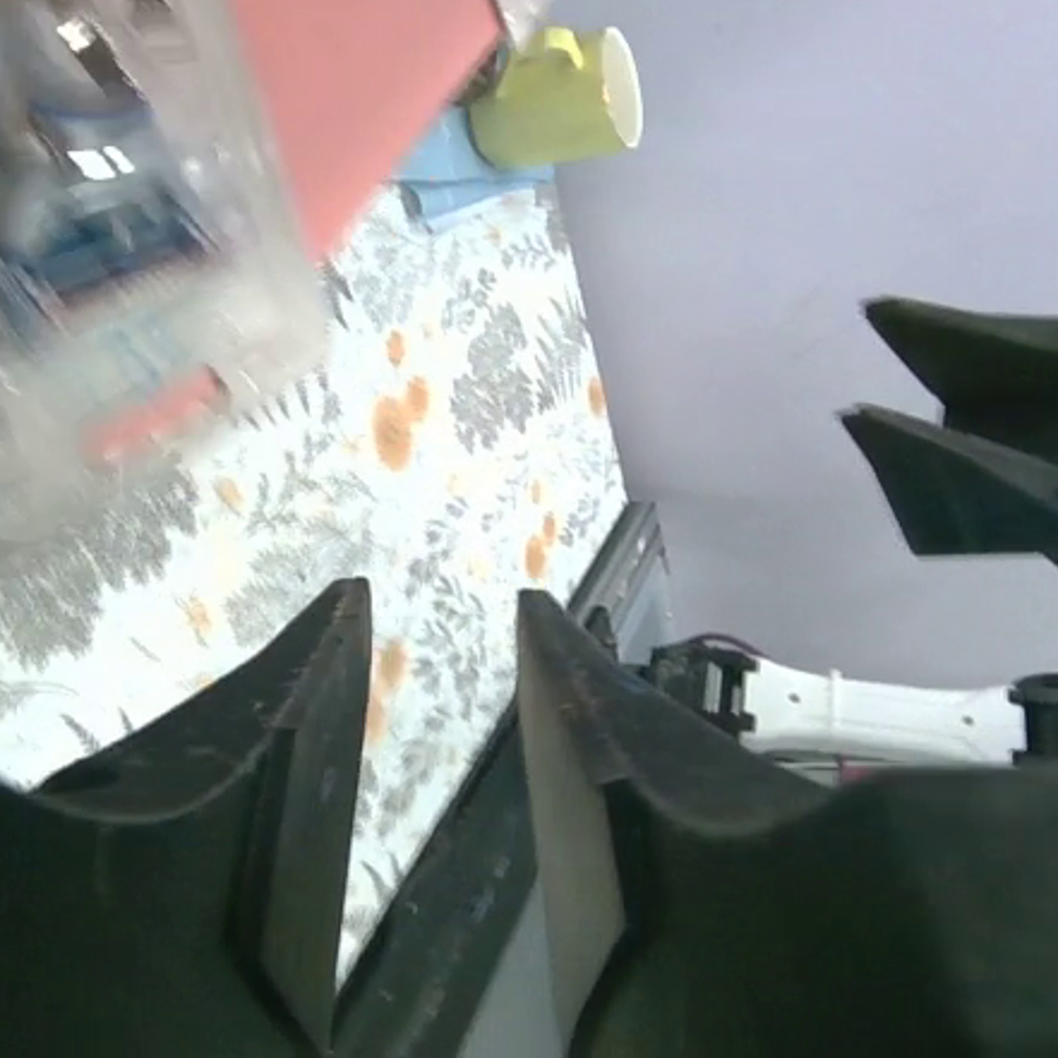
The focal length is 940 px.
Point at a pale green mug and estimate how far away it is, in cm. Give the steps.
Position in the image: (567, 99)
Opposite edges: (470, 111), (637, 80)
Apparent size = sqrt((637 - 470)^2 + (111 - 80)^2) = 170 px
Real size: about 12.3 cm
Distance = focal length * real size / apparent size = 940 * 12.3 / 170 = 68.0 cm
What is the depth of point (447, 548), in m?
0.640
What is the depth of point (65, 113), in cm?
13.9
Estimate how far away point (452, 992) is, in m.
0.608
